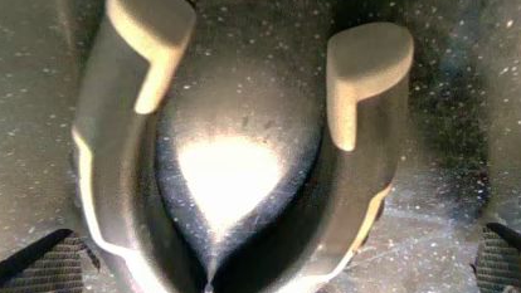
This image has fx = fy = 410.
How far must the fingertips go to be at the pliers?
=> approx. 1 centimetre
